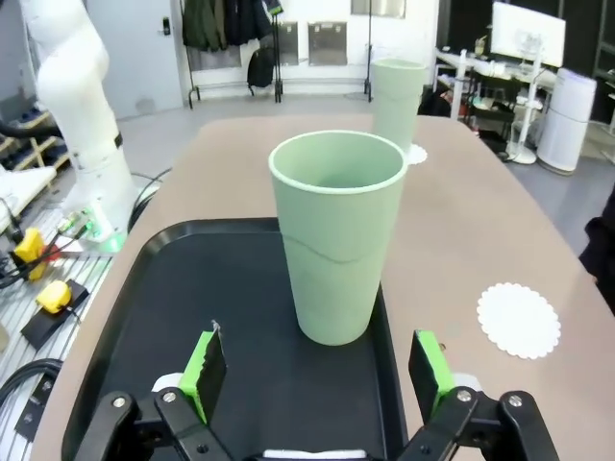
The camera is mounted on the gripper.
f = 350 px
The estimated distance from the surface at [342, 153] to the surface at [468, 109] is 270 centimeters.
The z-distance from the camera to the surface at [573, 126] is 210 centimeters.
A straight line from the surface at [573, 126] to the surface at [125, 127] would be 439 centimeters long.
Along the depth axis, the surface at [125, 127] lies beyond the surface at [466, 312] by 309 centimeters.
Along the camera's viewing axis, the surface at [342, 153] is 25 centimeters out.
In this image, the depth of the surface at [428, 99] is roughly 286 centimeters.
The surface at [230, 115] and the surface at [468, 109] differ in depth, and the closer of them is the surface at [468, 109].
